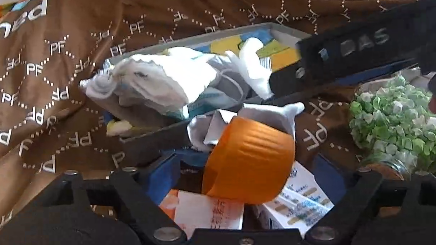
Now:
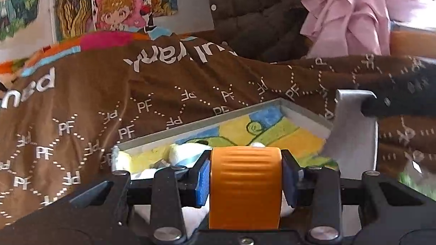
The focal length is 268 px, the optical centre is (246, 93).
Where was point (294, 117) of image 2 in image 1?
[284, 39]
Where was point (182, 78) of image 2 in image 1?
[174, 3]
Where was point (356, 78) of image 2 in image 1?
[345, 3]
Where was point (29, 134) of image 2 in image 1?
[19, 56]
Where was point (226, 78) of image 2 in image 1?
[217, 4]
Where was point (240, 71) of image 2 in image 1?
out of view
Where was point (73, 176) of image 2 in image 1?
[61, 91]
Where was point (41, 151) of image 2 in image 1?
[31, 68]
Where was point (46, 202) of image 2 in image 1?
[33, 113]
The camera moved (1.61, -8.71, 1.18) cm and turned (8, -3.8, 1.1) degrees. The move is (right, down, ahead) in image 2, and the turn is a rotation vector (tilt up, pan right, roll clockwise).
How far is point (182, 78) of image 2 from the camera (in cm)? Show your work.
Same point in image 1: (174, 3)
Lens distortion: too large to triangulate
Depth by eye ≈ 59.5 cm
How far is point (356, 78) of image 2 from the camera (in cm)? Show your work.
Same point in image 1: (345, 3)
Lens distortion: too large to triangulate
Depth by eye ≈ 49.5 cm
